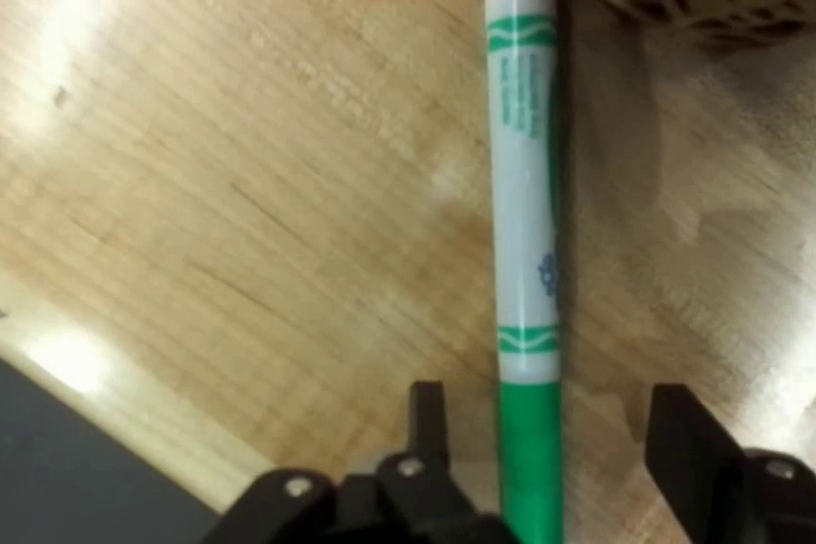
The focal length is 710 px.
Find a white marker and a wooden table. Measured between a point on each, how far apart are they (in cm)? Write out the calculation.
White marker: pixel (525, 223), depth: about 15.9 cm
Wooden table: pixel (238, 223), depth: about 17.7 cm
Offset in the image plane: about 6.9 cm
Depth offset = 17.7 - 15.9 = 1.8 cm
Distance = sqrt(offset in the image plane^2 + depth offset^2) = sqrt(6.9^2 + 1.8^2) = 7.1 cm
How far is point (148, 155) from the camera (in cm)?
17.6
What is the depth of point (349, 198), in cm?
17.5
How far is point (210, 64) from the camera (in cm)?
17.1
